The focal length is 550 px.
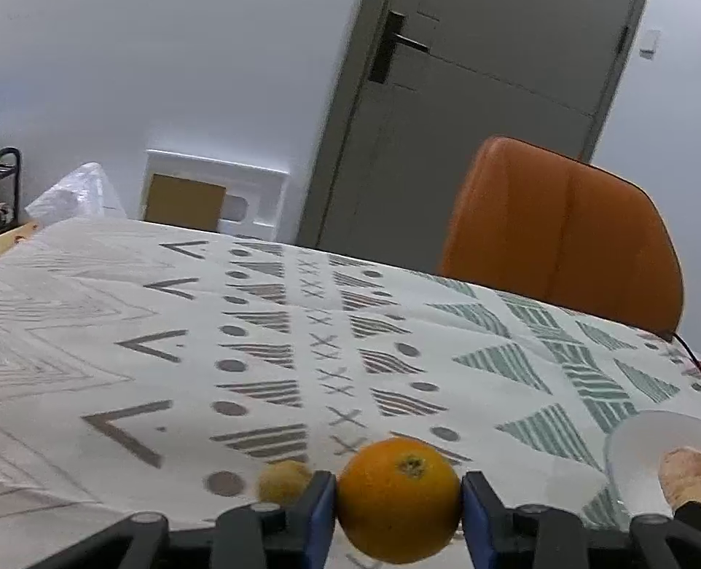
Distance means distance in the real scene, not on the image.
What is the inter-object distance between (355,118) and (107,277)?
1.370 meters

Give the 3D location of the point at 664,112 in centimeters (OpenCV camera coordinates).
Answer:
(91.4, -54.6, 136.8)

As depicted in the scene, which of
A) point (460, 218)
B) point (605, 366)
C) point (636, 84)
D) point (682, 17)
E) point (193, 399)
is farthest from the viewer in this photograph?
point (636, 84)

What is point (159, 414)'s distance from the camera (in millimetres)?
256

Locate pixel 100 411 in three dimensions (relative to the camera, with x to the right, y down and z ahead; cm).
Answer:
(-12.7, 6.0, 24.8)

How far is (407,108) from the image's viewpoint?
1650 millimetres

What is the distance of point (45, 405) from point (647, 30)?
1.927 m

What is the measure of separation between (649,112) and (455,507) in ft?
5.580

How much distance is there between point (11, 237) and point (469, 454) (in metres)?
1.676

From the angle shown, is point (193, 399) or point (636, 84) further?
point (636, 84)

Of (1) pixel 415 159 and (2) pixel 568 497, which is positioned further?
(1) pixel 415 159

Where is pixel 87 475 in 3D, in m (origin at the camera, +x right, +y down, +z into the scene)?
(-0.120, 0.081, 0.212)

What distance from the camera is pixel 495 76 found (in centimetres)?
162.1

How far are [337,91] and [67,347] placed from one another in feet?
4.805

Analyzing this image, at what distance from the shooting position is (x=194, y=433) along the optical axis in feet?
0.825

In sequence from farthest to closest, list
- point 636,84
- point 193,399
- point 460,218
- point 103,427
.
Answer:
point 636,84
point 460,218
point 193,399
point 103,427

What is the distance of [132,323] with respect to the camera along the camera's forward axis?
0.340m

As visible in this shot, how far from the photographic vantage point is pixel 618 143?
5.205 feet

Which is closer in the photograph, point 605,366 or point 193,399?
point 193,399

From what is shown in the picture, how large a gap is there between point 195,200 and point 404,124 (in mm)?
693

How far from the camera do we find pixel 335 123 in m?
1.652

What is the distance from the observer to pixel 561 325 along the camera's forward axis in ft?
1.753

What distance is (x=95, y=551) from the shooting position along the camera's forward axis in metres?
0.078
